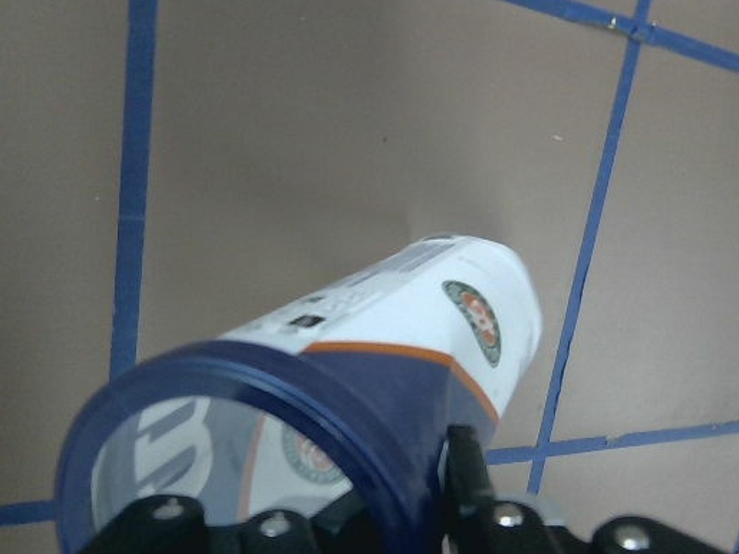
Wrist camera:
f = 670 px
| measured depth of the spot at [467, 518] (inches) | 5 |
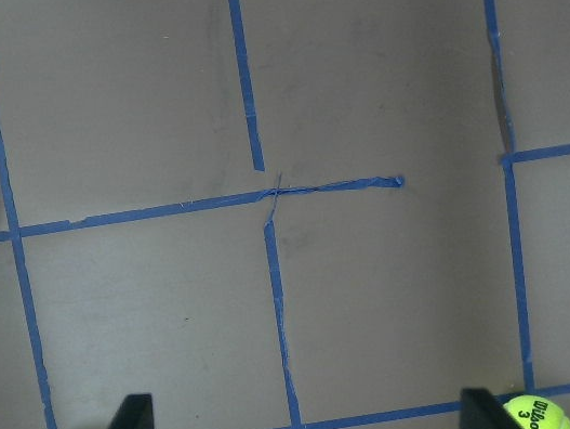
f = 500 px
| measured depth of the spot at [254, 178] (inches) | 19 |
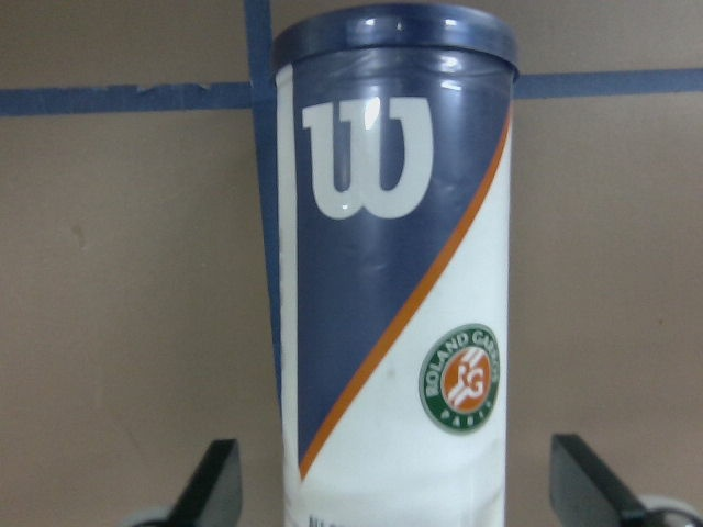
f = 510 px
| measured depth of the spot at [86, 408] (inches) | 8 |
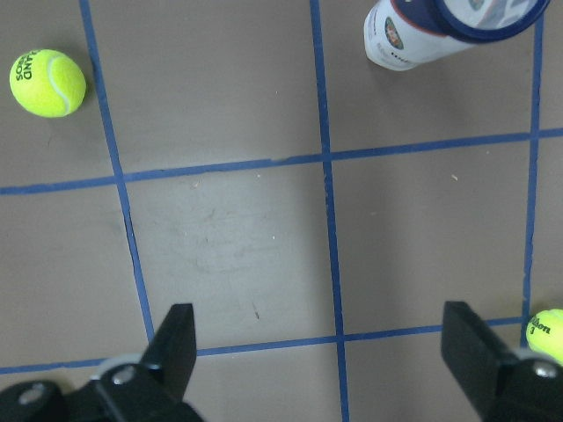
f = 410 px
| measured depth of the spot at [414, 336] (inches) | 21 |
